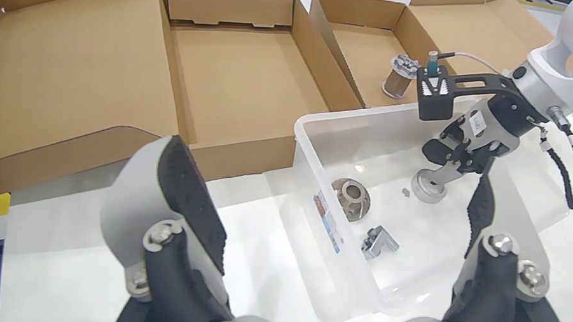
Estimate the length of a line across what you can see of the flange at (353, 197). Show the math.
Real size ~ 5.3 cm
Opposite edges: (344, 177), (363, 217)
Size in pixels = sqrt((363 - 344)**2 + (217 - 177)**2) = 44 px
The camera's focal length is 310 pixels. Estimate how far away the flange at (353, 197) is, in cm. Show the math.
Depth = focal length * real size / size in pixels = 310 * 5.3 / 44 = 37.3 cm
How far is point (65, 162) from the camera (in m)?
0.256
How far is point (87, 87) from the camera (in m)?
0.328
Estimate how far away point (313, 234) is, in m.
0.348
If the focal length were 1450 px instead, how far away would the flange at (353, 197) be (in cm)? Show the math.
Depth = focal length * real size / size in pixels = 1450 * 5.3 / 44 = 174.7 cm
